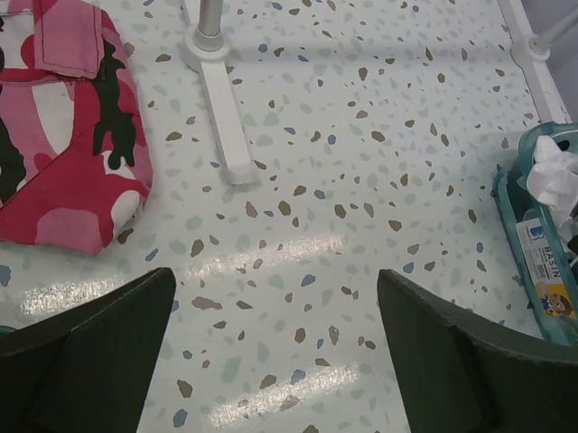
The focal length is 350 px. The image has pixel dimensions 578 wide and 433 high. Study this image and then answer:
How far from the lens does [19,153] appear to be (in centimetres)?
33.1

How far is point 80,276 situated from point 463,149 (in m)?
0.524

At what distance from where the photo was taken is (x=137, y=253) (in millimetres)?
360

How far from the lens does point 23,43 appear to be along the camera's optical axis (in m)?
0.351

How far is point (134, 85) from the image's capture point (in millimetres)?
385

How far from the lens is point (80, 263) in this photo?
34.3cm

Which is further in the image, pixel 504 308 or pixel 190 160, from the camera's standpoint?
pixel 504 308

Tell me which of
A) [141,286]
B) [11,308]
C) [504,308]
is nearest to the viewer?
[141,286]

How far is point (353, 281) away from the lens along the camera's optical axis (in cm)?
41.8

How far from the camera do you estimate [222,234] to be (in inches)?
15.37

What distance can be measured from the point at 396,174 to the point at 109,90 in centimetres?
35.9

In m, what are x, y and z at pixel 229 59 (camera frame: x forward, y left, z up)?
(0.456, 0.085, 0.208)

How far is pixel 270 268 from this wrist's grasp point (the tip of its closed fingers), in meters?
0.249

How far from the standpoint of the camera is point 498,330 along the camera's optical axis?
3.30 inches

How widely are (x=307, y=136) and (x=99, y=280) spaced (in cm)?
28.9

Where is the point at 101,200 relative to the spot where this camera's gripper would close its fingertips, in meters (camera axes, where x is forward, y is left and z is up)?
(0.169, 0.167, 0.041)

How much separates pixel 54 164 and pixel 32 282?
0.114 m

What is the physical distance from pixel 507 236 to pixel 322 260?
285 mm

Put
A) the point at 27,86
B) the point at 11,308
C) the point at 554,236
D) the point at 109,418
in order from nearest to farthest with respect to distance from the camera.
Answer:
the point at 109,418
the point at 11,308
the point at 27,86
the point at 554,236

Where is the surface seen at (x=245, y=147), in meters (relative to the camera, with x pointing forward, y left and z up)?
(0.405, 0.057, 0.083)

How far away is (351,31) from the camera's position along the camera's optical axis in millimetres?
529

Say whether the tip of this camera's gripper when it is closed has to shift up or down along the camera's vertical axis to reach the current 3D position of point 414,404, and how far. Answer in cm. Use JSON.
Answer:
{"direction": "down", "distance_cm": 3.1}

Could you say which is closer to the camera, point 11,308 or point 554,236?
point 11,308

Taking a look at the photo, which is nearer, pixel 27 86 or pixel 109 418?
pixel 109 418

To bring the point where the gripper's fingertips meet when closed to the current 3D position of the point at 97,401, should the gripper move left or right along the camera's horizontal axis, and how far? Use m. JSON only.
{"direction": "left", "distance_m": 0.042}

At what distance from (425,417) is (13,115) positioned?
42.3cm

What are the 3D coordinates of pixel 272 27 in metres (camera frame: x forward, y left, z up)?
(0.489, 0.032, 0.269)
